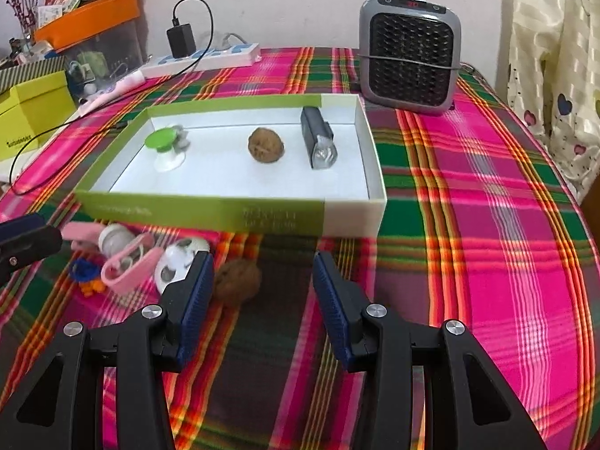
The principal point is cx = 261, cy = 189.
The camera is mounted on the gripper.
Provide the 3D position vector of the walnut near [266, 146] in the camera's frame, axes x right, y down, z forward, in cm. -> (0.4, -3.5, 22.4)
With the camera at the origin and axes x right, y down, z forward, what are the coordinates of the grey heater in cm? -> (15.3, -15.3, 22.1)
